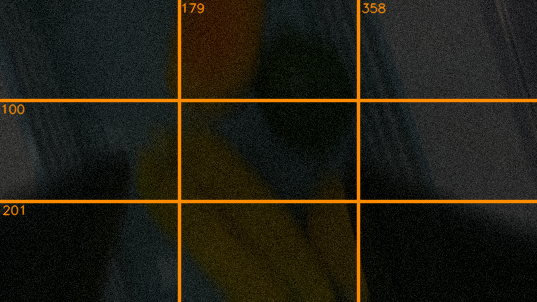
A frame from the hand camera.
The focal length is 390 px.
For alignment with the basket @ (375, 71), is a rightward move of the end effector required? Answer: yes
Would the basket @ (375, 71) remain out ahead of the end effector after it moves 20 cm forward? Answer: no
